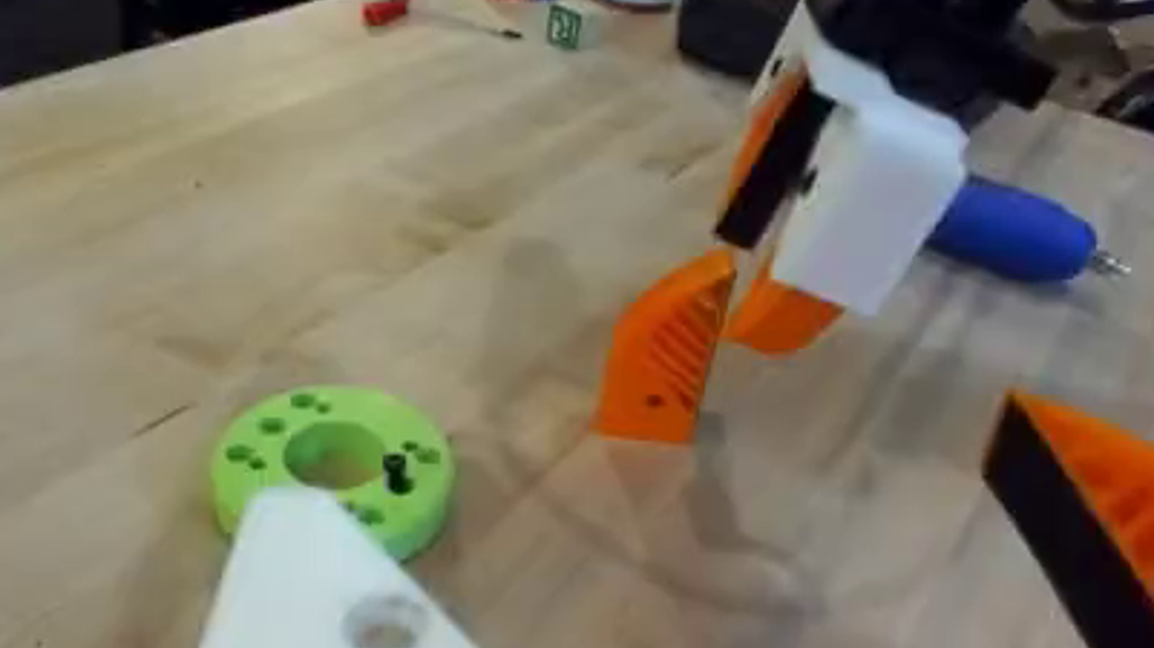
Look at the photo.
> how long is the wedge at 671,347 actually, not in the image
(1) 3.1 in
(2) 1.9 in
(1)
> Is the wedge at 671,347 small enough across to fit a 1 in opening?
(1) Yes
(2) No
(2)
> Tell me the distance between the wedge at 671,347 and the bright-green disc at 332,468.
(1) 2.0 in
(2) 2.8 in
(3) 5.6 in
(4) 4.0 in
(3)
